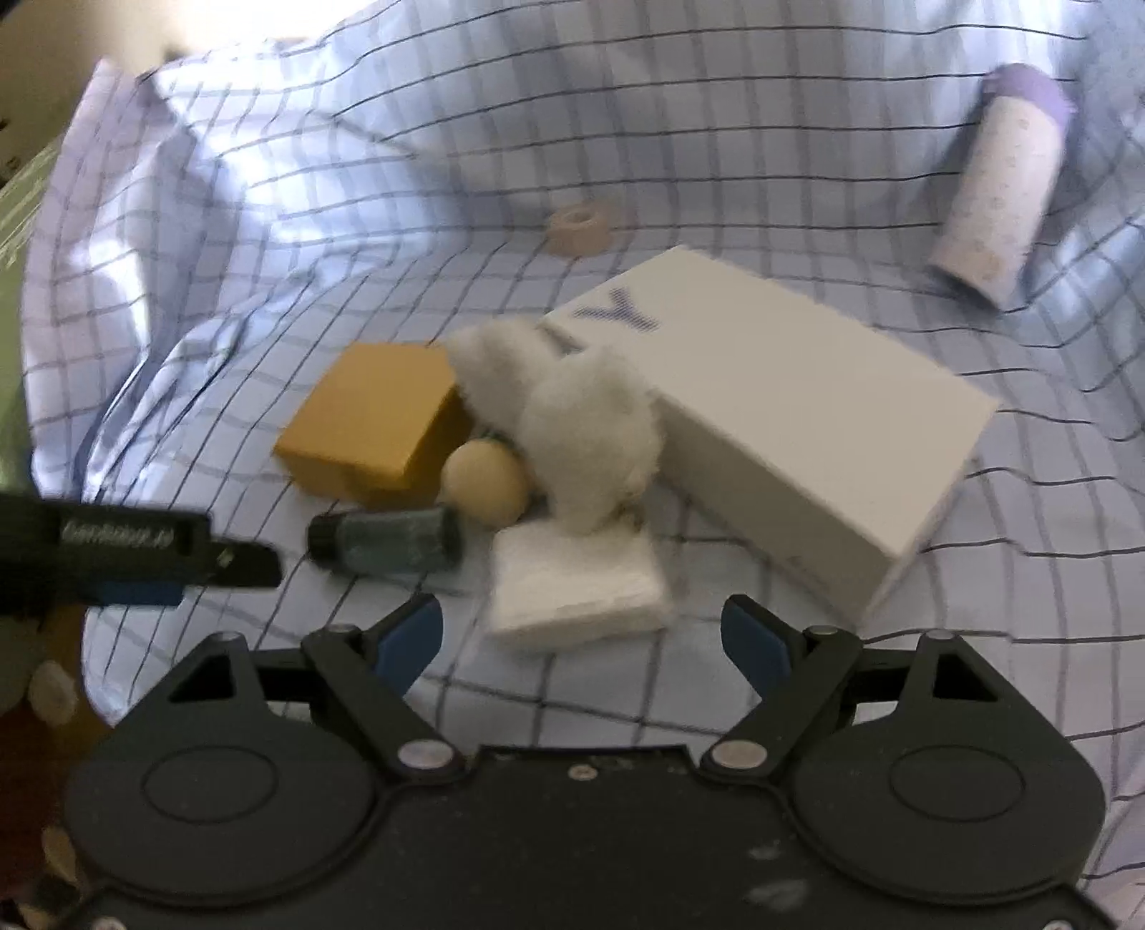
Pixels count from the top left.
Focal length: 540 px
<question>Treated as a south-up map, would the white plush toy lie to the south of the folded white tissue pack?</question>
<answer>Yes</answer>
<question>Which of the folded white tissue pack or the white box near (808, 428) would need the larger backdrop to be photographed in full?</question>
<answer>The white box</answer>
<question>Would a person facing the camera see the folded white tissue pack to the right of the patterned tube?</question>
<answer>Yes</answer>
<question>In a copy of this image mirrored left-to-right, is the white plush toy to the right or left of the patterned tube?</question>
<answer>Right</answer>
<question>With the folded white tissue pack in the right hand and the white box near (808, 428) in the left, each pinched across its width, which hand has the smaller gap between its fingers, left arm or right arm?</question>
<answer>Right arm</answer>
<question>Which of the image's two halves, left or right, should you print if you want the part of the white box near (808, 428) out of the print?</question>
<answer>Left</answer>
